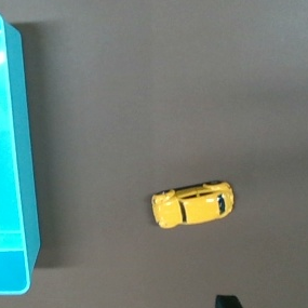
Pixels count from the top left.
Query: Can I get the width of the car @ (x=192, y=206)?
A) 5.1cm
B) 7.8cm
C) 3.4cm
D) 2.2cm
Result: A
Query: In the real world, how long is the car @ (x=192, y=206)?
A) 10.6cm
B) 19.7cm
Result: A
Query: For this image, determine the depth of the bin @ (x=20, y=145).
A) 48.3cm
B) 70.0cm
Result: A
